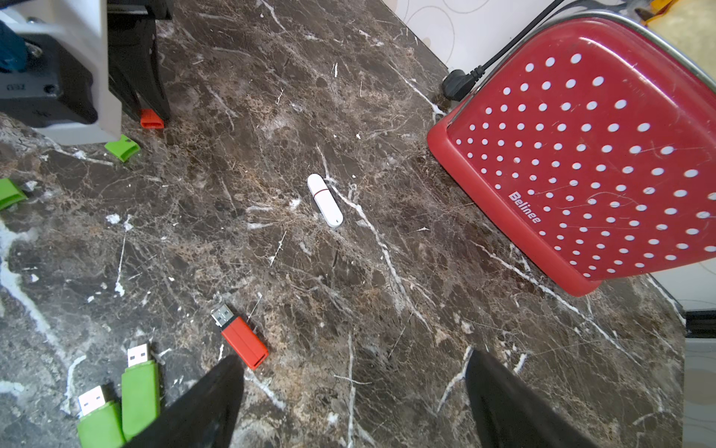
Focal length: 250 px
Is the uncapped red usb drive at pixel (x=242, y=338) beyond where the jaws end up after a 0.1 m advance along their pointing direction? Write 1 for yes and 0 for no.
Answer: 0
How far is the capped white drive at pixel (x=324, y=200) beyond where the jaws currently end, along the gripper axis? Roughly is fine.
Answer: About 0.18 m along the axis.
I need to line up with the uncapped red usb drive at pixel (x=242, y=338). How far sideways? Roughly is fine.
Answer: Around 0.09 m left.
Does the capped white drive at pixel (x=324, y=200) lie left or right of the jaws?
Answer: Easy: left.
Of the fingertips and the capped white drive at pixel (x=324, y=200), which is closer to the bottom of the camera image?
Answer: The fingertips are nearer the bottom of the camera image than the capped white drive at pixel (x=324, y=200).
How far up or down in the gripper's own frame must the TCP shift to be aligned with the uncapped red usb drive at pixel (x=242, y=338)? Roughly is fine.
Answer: It's 0.08 m down.
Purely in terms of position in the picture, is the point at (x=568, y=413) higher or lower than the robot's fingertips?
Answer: In the picture, the point at (x=568, y=413) appears lower than the robot's fingertips.
